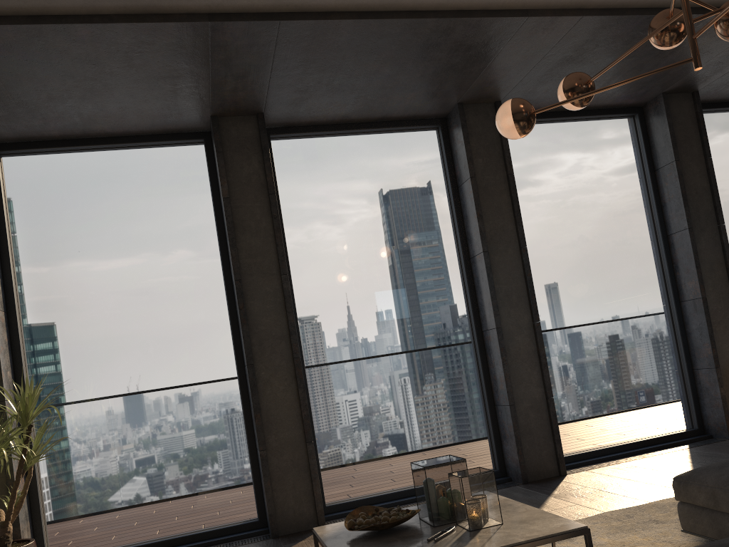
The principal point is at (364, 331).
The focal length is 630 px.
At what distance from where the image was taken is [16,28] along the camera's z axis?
10.4 feet

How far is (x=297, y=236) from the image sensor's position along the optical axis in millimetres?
4862

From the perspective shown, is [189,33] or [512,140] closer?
[189,33]

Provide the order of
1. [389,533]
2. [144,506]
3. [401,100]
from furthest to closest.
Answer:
1. [401,100]
2. [144,506]
3. [389,533]

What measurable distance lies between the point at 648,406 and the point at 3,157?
5.43m

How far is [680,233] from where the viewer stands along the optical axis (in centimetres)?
544

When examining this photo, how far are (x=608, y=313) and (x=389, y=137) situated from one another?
2.39 meters

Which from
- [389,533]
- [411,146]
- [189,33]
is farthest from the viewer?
[411,146]

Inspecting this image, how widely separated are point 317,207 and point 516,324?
71.2 inches

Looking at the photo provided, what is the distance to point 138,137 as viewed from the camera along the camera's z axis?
4.62m

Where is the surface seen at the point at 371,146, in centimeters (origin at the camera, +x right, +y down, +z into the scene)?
(6, -149, 508)

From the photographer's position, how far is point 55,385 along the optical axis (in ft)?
14.3

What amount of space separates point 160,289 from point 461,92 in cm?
270

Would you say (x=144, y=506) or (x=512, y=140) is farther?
(x=512, y=140)

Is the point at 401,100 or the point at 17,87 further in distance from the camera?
the point at 401,100

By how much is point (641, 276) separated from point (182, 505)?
4252mm

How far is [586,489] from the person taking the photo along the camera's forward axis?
14.1ft

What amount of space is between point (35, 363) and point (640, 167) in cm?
522

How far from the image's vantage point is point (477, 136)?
5009mm

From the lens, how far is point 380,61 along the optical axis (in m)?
4.10

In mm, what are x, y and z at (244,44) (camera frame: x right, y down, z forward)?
(-696, -1663, 3649)

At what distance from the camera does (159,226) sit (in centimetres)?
463

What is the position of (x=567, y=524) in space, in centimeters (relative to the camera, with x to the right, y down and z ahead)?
(79, 75, 244)
